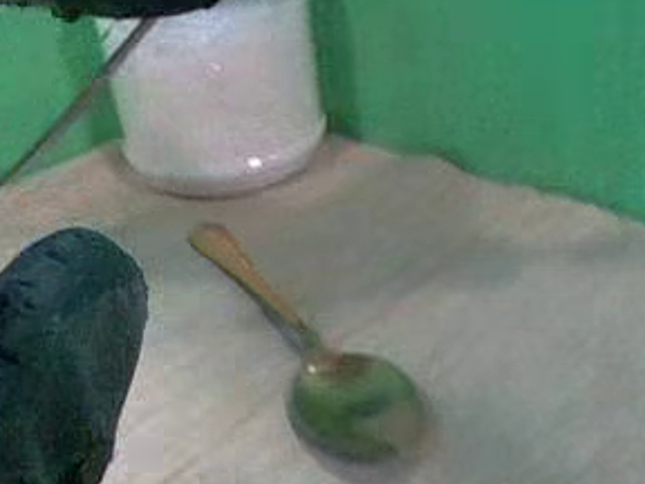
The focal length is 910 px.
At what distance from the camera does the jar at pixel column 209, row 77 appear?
I'd say 0.448 m.

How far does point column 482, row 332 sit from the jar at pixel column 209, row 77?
About 0.191 m.

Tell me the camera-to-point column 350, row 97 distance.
Looks like 0.513 m.

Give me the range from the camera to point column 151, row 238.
About 0.455 m.

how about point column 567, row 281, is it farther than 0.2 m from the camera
Yes.

